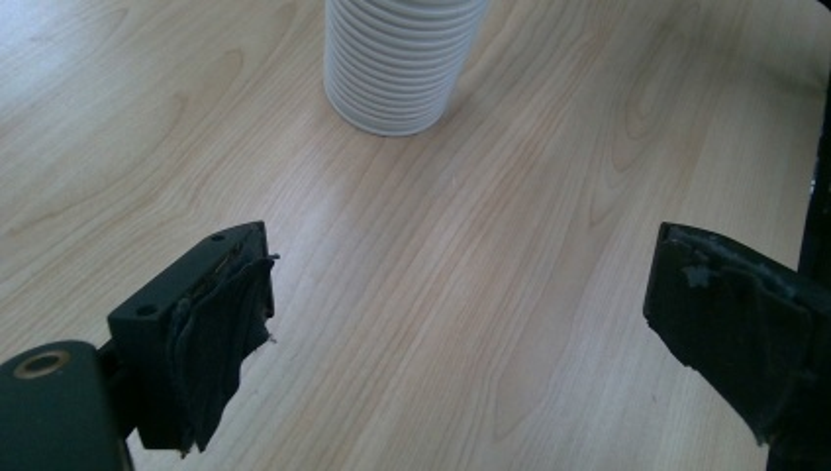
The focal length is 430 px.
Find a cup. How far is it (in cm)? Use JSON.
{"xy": [398, 42], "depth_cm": 17.8}
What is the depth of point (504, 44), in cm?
28.4
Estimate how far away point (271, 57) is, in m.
0.243
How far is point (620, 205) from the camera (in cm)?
25.1
